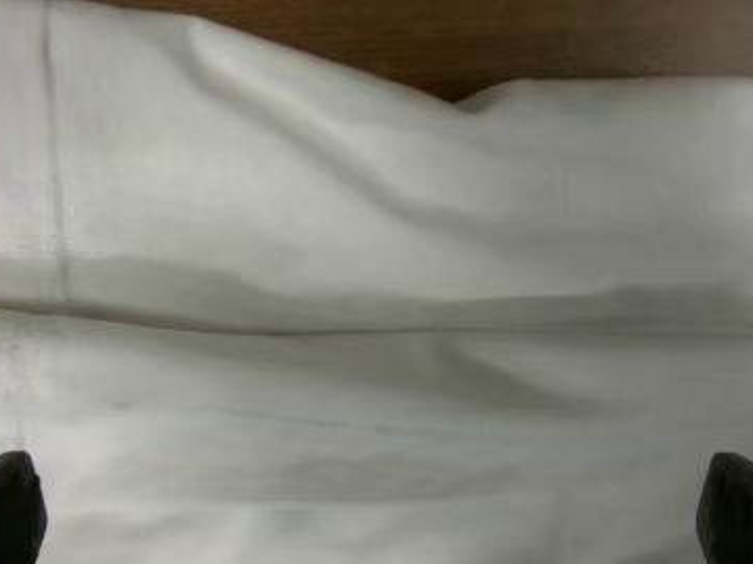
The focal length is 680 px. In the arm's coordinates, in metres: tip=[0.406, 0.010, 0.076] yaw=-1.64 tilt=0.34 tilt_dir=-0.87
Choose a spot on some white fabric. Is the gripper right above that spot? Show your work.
White fabric: at (619, 254)
Spot straight below the gripper: (292, 301)
Offset right in the image ~ 0.098 m
Offset up in the image ~ 0.008 m
Image right, in the arm's axes = (cos(yaw), sin(yaw)) = (cos(-1.64), sin(-1.64)) = (-0.069, -0.998)
Image up, in the arm's axes = (-sin(yaw), cos(yaw)) = (0.998, -0.069)
Move = offset right * image right + offset up * image up = 0.098 * (-0.069, -0.998) + 0.008 * (0.998, -0.069) = (0.001, -0.098) m
Goal = tip + move = (0.406, 0.010) + (0.001, -0.098) = (0.407, -0.088) m
Distance to move = sqrt(0.001**2 + (-0.098)**2) = 0.098 m
Lined up (within 0.02 m)? 0.098 >= 0.02, so no
